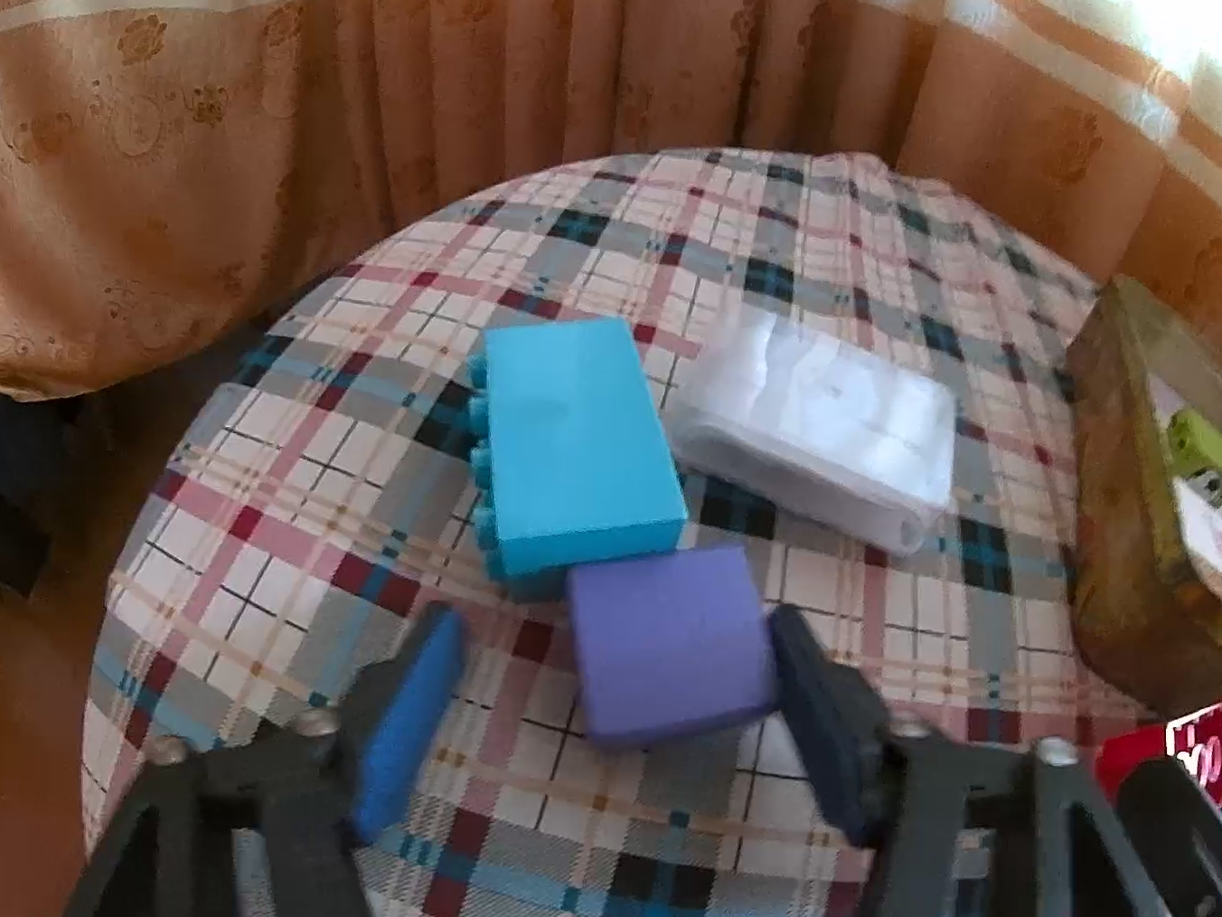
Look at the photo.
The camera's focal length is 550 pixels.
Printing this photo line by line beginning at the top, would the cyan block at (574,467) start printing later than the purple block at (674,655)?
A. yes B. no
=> B. no
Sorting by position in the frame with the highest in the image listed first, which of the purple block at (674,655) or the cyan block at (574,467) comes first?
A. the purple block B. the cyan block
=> B. the cyan block
